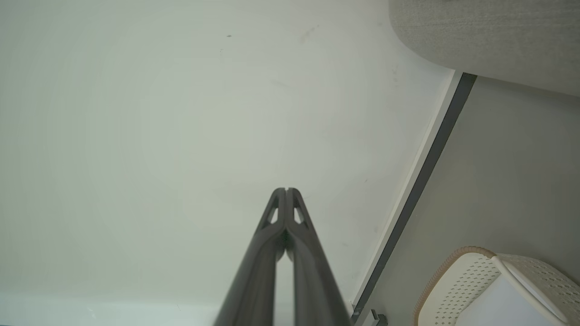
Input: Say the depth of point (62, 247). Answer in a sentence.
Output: The scene depth at point (62, 247) is 74.0 cm.
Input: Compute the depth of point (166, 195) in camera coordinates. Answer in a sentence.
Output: In this image, the depth of point (166, 195) is roughly 65.9 cm.
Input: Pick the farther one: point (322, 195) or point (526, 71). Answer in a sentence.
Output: From the camera's viewpoint, the farther of point (322, 195) and point (526, 71) is point (322, 195).
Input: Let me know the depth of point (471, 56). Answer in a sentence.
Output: In camera coordinates, point (471, 56) has a depth of 23.7 cm.
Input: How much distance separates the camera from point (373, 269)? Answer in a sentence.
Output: The distance between the lens and point (373, 269) is 89.0 cm.
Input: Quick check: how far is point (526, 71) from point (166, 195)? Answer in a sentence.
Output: The actual distance between point (526, 71) and point (166, 195) is close to 76.4 cm.
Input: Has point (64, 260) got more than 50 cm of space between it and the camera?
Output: Yes
